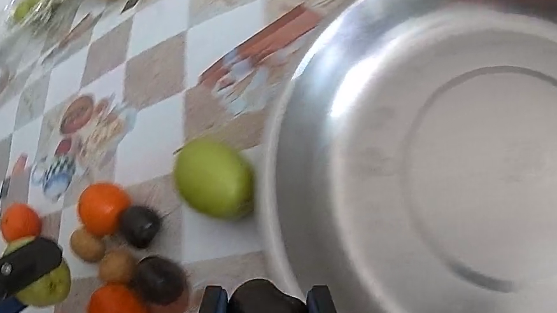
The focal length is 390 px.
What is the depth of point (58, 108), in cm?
35.0
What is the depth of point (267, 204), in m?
0.169
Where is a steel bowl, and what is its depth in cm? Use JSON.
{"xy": [499, 163], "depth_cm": 15.7}
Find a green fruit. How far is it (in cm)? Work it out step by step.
Pixel: (212, 175)
Edge pixels: (211, 216), (216, 140)
Size in the image = √((216 − 211)² + (216 − 140)²) = 76 px
Actual size ≈ 3.8 cm
Distance = focal length × actual size / size in the image = 390 × 3.8 / 76 = 19.5 cm
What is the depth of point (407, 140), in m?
0.181
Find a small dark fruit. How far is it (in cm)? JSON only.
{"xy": [138, 221], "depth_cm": 22.2}
